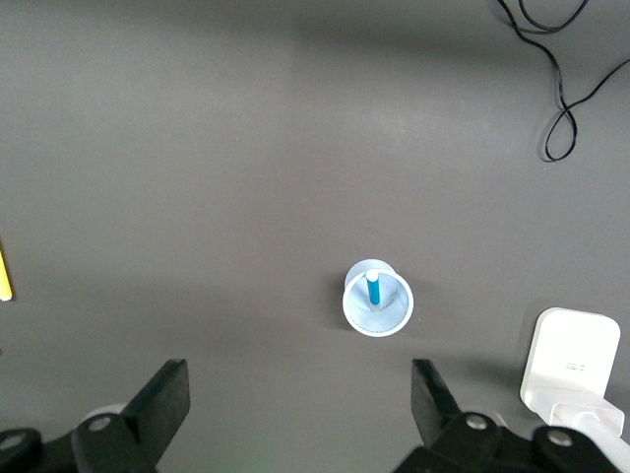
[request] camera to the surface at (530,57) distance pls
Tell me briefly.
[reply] Along the camera's viewing axis, the surface at (530,57) is 0.530 m out.
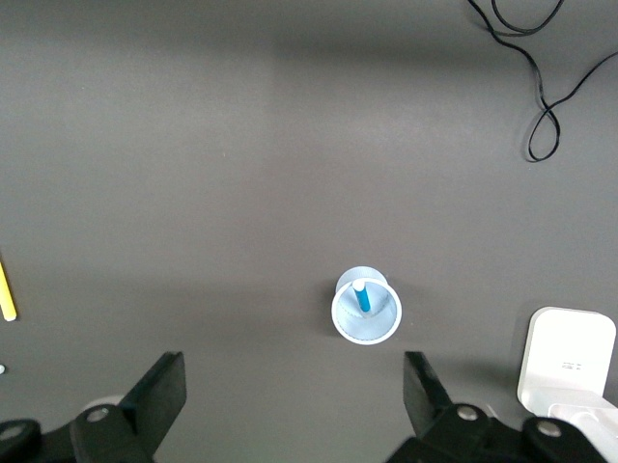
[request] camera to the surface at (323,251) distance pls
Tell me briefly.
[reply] Along the camera's viewing axis, the surface at (323,251) is 0.575 m out.
